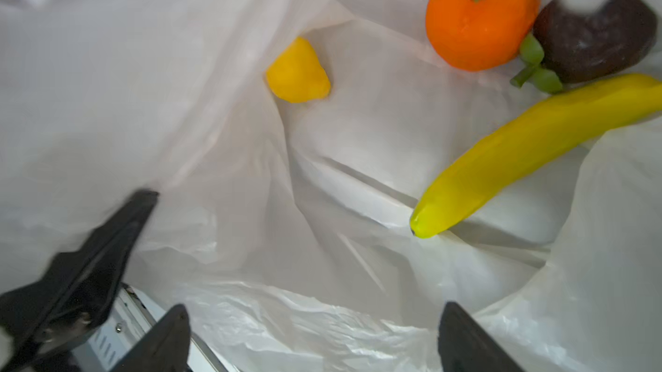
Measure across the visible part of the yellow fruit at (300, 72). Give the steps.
Real size ≈ 4.7 cm
Edges: (270, 88), (319, 63)
Size in the image = √((319 − 270)² + (88 − 63)²) = 55 px
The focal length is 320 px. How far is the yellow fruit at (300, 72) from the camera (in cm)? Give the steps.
Distance from the camera = focal length × real size / size in the image = 320 × 4.7 / 55 = 27.3 cm
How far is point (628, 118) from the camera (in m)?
0.182
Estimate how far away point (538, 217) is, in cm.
21.7
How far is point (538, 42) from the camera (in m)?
0.197
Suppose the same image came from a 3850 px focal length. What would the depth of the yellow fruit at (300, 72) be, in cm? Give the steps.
Distance from the camera = focal length × real size / size in the image = 3850 × 4.7 / 55 = 329.0 cm
